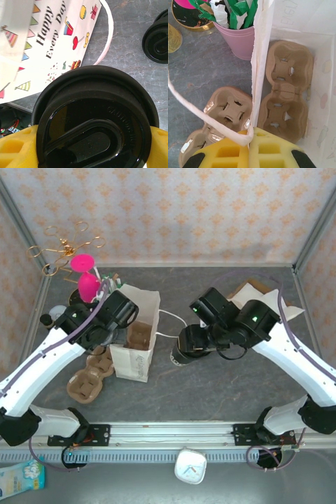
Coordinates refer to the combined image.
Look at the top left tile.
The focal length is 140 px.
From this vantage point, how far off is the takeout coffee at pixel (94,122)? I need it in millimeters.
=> 77
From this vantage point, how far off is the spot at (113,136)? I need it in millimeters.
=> 79
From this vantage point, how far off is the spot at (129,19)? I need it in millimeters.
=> 329
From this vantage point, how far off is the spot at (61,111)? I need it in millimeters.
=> 79
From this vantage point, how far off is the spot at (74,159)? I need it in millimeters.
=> 85
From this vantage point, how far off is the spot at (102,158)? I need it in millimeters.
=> 82
